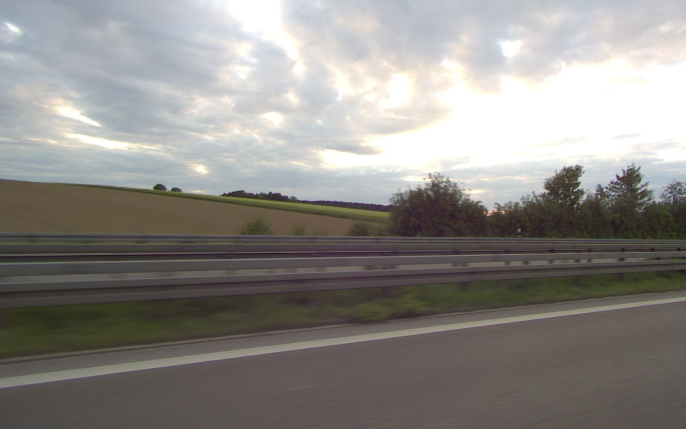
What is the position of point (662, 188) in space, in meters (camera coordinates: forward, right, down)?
(51.60, 38.67, -3.04)

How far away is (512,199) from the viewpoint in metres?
38.3

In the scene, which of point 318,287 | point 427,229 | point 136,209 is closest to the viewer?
point 318,287

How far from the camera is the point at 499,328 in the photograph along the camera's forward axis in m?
6.46

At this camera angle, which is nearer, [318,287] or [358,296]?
[318,287]

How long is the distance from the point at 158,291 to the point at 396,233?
25966 mm

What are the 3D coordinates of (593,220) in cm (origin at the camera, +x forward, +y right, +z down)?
(4239, 2464, 58)

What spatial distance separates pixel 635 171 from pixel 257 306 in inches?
2048

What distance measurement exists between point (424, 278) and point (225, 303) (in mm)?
3753

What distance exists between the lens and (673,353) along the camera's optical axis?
5.19 m

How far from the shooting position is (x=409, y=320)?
717 centimetres

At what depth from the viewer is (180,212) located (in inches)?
2918

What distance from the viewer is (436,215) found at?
3335 centimetres

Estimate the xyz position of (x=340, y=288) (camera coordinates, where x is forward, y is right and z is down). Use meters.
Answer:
(8.47, -0.04, 1.36)

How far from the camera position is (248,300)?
7765 mm

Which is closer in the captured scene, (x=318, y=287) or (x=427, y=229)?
(x=318, y=287)

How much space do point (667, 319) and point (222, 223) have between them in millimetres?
60343

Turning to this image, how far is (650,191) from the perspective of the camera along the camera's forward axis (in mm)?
46339

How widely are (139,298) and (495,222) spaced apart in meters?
34.2

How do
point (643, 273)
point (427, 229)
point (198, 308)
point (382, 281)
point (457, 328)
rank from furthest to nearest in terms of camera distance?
point (427, 229) > point (643, 273) > point (382, 281) > point (198, 308) > point (457, 328)

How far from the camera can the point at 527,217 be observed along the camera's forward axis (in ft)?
124

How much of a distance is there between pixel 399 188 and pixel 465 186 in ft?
19.5
